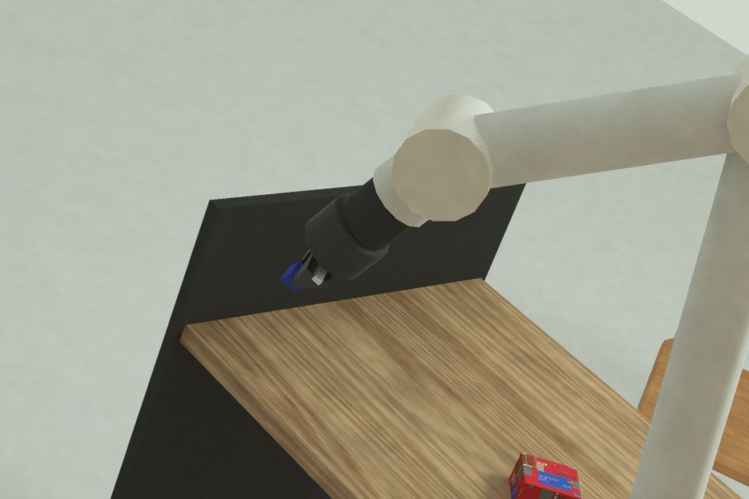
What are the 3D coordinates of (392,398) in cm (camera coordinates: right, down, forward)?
(2.3, 19.5, 222.4)

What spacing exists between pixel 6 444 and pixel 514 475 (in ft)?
4.926

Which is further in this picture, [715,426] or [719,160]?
[719,160]

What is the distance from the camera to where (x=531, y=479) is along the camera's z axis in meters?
2.090

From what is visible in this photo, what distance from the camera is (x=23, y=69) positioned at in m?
4.793

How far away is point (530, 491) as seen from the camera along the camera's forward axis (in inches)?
82.09

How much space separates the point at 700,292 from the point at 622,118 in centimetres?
19.3

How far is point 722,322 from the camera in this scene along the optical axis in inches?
63.90

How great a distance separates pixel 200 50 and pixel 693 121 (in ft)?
12.826

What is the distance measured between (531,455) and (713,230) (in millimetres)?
612

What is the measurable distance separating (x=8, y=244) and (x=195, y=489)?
1687 millimetres

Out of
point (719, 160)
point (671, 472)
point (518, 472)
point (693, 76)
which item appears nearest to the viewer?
point (671, 472)

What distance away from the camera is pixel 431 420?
2211 mm

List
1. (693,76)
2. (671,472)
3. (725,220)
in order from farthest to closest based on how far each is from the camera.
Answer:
(693,76) → (671,472) → (725,220)

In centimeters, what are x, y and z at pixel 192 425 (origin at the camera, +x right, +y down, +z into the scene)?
(-25.0, 24.2, 234.3)

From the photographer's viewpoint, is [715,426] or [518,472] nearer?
[715,426]

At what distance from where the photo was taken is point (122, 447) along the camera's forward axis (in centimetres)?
345.1

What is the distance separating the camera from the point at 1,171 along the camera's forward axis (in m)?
4.253

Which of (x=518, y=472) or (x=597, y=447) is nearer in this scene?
(x=518, y=472)

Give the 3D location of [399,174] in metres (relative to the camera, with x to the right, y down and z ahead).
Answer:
(0.023, -0.070, 1.593)

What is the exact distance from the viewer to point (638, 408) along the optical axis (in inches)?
131.57

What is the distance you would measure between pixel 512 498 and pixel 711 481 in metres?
0.350

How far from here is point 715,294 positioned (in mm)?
1616
